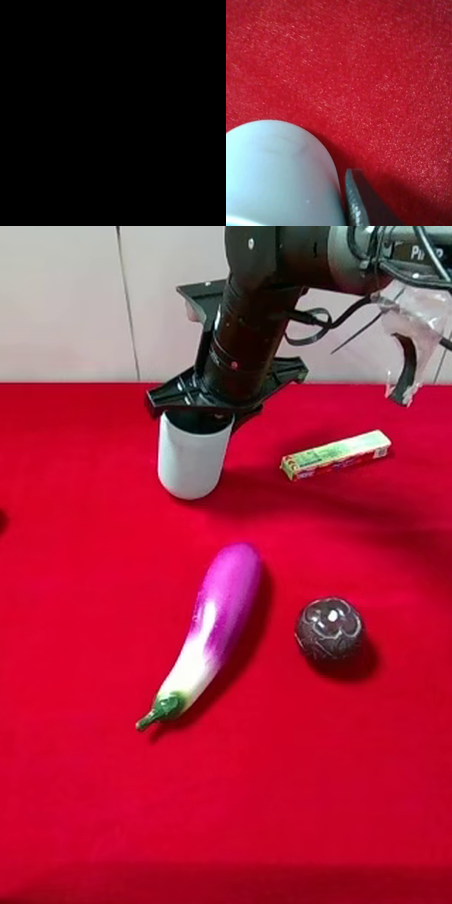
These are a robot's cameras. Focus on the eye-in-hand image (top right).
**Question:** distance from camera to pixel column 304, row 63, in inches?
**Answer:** ~6.6 inches

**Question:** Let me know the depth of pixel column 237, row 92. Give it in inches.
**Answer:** ~6.7 inches

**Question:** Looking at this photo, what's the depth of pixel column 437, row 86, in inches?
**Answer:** ~6.5 inches

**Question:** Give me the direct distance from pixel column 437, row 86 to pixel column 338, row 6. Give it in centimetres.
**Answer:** ~6.7 centimetres

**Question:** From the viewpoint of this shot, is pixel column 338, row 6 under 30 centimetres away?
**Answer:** yes

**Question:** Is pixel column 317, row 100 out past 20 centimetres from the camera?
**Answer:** no

